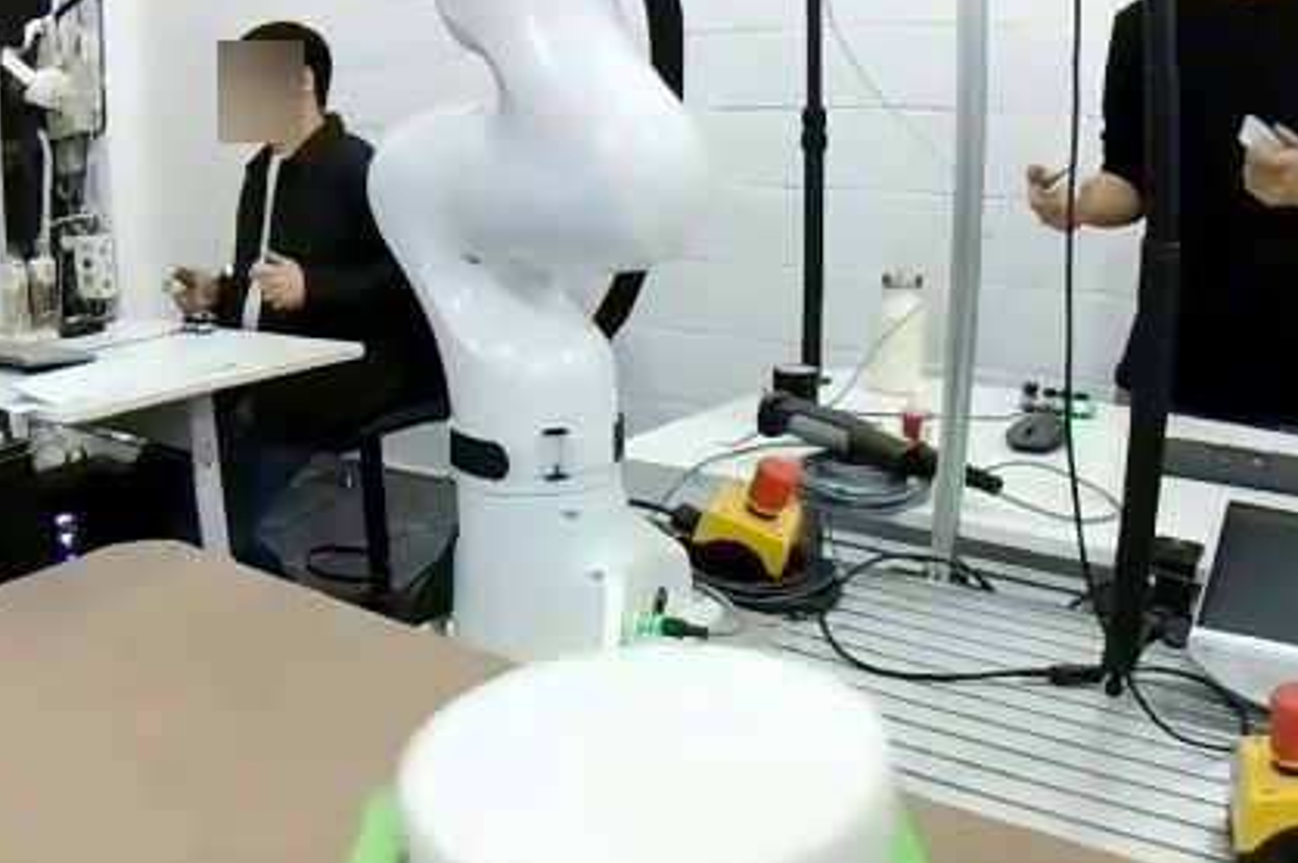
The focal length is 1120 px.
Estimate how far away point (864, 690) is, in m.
0.771
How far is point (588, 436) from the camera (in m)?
0.698
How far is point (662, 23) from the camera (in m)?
0.628
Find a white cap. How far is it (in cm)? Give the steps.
Position in the image: (650, 824)
Endpoints: (408, 830), (889, 830)
Size in pixels = 889 - 408 = 481 px
Actual size ≈ 5.0 cm
Distance from the camera = focal length · actual size / size in pixels = 1120 · 5.0 / 481 = 11.6 cm
